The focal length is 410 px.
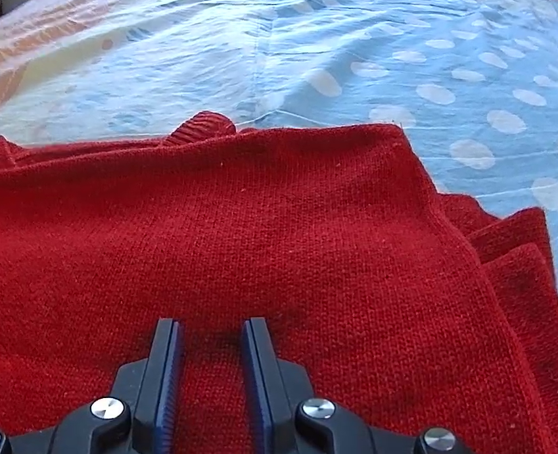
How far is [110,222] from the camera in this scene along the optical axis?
152 mm

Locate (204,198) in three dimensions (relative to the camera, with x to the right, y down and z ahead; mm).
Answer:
(-30, -12, 162)

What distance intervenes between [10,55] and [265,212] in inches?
15.59

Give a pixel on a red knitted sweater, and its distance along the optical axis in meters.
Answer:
(71, 272), 0.130 meters

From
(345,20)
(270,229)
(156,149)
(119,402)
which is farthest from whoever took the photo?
(345,20)

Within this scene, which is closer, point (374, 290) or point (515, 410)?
point (515, 410)

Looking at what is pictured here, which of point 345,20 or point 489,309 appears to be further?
point 345,20

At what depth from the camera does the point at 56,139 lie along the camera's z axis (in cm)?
23.0

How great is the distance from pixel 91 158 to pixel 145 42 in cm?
24.3

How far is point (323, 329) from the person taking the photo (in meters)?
0.12

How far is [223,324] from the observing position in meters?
0.12

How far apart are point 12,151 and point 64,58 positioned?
0.575 feet

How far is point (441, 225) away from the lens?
0.15 metres

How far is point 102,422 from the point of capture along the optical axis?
0.07m

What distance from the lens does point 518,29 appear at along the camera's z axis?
409mm

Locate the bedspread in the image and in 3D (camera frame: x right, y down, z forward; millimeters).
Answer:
(465,70), at (162, -129, 298)

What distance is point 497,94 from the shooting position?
269 mm

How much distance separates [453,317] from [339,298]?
3.8cm

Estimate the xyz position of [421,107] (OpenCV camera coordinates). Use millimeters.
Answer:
(98, -78, 251)
